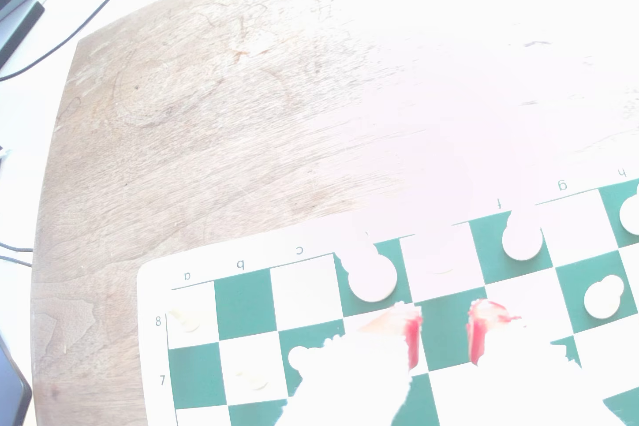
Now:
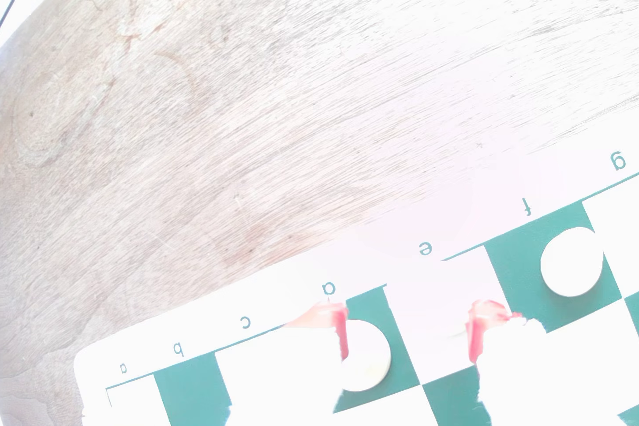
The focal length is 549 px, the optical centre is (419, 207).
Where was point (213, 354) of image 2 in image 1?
[268, 270]
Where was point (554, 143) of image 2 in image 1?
[523, 170]
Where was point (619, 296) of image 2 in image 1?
[551, 265]
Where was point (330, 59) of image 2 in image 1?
[389, 99]
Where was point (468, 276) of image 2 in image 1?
[456, 239]
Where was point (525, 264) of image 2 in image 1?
[492, 237]
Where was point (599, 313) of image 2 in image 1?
[536, 274]
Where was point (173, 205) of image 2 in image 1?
[260, 170]
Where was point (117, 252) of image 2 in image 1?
[205, 195]
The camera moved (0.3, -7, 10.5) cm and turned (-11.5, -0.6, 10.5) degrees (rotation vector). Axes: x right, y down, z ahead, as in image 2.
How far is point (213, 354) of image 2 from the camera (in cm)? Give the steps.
In image 1: (268, 270)
Lens distortion: too large to triangulate
Estimated depth ≈ 20.1 cm
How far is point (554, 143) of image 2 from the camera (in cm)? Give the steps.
In image 1: (523, 170)
Lens distortion: small
With the camera's turn undone = (523, 170) rotated by (11.5, 0.6, -10.5) degrees = (514, 37)
Disparity in y = 37 - 143 = -106 px
Pixels from centre = 37 - 207 = -170 px
Depth = (focal length * move down - pixels from centre * move ahead) / disparity = (549 * (-7) - (-170) * 10.5) / (-106) = (-3843 - (-1785)) / (-106) = -2058 / (-106) = 19.4 cm
